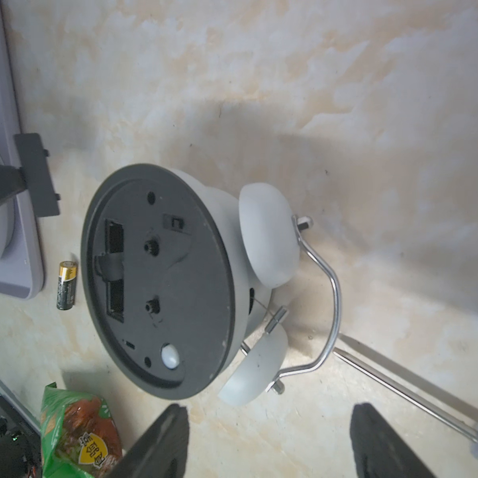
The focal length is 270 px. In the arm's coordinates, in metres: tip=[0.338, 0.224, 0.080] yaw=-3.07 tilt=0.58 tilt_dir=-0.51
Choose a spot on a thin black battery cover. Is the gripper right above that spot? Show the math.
Thin black battery cover: at (37, 175)
Spot straight below the gripper: (330, 337)
Error right in the picture ~ -0.202 m
Error up in the picture ~ 0.084 m
Picture right, in the arm's axes = (cos(yaw), sin(yaw)) = (cos(-3.07), sin(-3.07)) = (-0.997, -0.072)
Picture up, in the arm's axes = (-sin(yaw), cos(yaw)) = (0.072, -0.997)
Move = error right * picture right + error up * picture up = -0.202 * (-0.997, -0.072) + 0.084 * (0.072, -0.997) = (0.207, -0.069) m
Goal = tip + move = (0.338, 0.224) + (0.207, -0.069) = (0.545, 0.155) m
Length of the move = sqrt(0.207**2 + (-0.069)**2) = 0.218 m
Lined up (within 0.02 m)? 0.218 >= 0.02, so no
